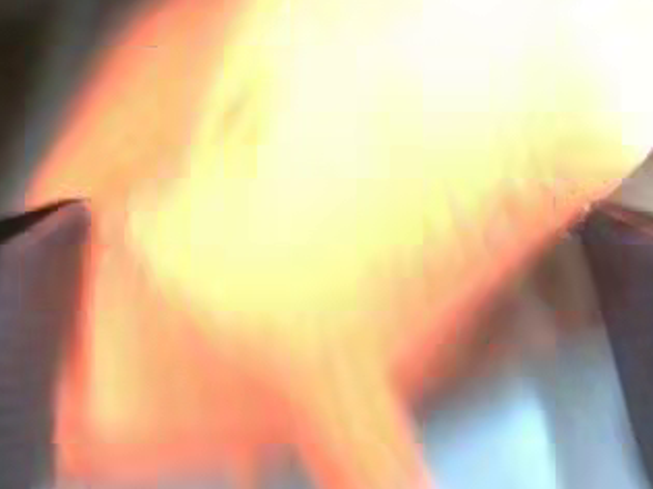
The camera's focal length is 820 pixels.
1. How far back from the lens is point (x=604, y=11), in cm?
10.3
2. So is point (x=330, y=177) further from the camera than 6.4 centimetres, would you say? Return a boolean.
true
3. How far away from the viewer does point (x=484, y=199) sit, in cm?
9.7
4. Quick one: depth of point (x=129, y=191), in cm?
10.2
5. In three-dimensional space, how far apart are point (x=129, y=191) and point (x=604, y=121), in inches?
2.3
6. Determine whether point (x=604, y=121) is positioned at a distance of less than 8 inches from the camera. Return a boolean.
true
